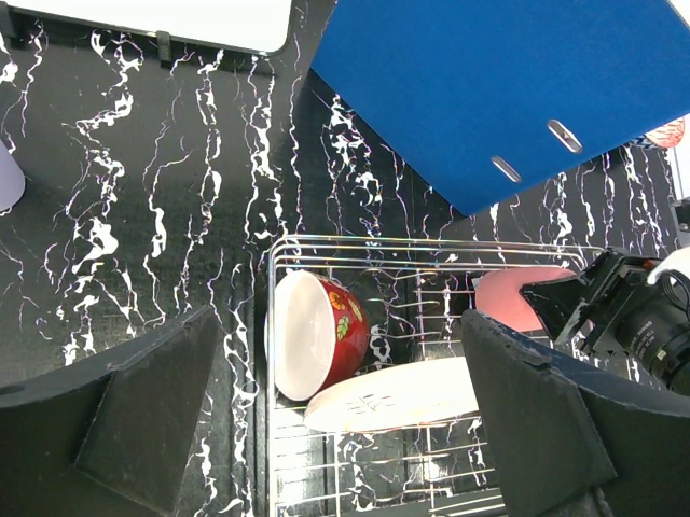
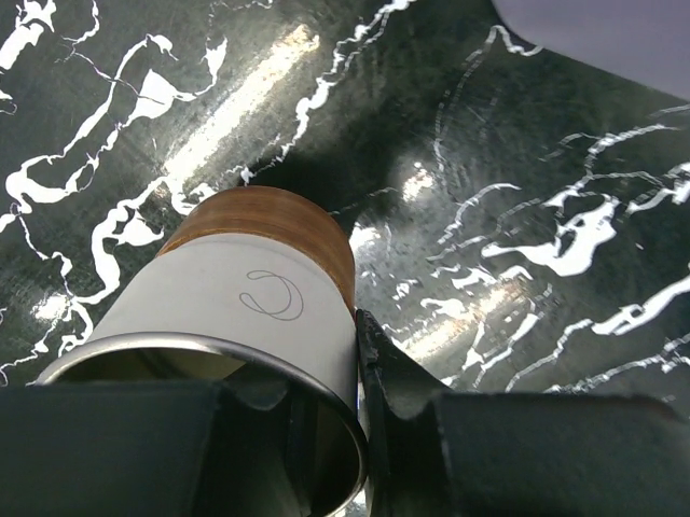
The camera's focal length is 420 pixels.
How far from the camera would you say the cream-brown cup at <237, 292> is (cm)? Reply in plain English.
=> The cream-brown cup at <237, 292> sits about 9.3 cm away.
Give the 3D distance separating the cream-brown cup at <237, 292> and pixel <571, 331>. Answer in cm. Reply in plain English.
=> Best guess: 18.0 cm.
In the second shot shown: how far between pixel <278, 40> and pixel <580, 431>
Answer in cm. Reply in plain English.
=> I get 16.1 cm.
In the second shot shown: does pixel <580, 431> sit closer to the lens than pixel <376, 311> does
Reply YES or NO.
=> YES.
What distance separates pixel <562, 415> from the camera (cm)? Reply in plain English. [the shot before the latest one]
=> Roughly 8.2 cm.
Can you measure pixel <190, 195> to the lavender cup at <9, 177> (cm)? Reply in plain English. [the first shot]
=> roughly 15.6 cm
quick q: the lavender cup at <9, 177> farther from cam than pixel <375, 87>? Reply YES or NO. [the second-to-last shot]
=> NO.
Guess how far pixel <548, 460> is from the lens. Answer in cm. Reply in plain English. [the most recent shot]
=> 3.1 cm or so.
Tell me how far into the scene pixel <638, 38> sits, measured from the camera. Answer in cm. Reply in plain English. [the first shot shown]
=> Around 28.8 cm.
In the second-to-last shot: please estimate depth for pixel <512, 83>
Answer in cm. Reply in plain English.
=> Somewhere near 37.3 cm.
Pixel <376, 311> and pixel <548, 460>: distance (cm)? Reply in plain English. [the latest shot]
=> I'd say 17.6 cm.
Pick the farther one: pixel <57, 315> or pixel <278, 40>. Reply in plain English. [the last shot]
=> Pixel <57, 315> is further away.
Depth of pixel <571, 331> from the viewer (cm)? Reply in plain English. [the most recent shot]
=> Looks like 20.8 cm.
